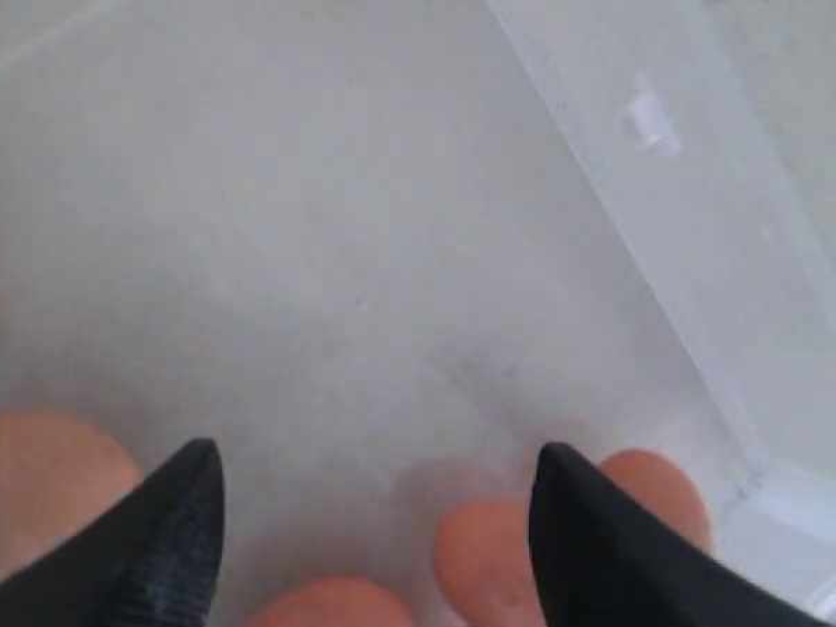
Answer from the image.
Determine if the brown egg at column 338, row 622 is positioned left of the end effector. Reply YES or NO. YES.
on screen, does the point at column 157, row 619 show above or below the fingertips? Below.
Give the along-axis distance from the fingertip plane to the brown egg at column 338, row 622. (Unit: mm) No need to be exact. 49
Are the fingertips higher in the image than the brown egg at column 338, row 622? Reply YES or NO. YES.
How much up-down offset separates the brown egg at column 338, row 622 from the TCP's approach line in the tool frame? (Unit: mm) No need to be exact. down 79
